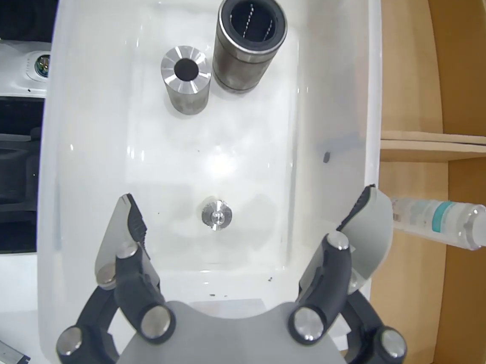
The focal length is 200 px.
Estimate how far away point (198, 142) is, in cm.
20.5
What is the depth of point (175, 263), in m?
0.20
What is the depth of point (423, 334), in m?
0.26
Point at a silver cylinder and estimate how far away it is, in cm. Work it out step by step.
Position in the image: (185, 79)
Edge pixels: (163, 80), (210, 80)
Span in pixels = 210 − 163 = 47 px
Physical span ≈ 3.5 cm
Depth = focal length × physical span / span in pixels = 200 × 3.5 / 47 = 14.9 cm
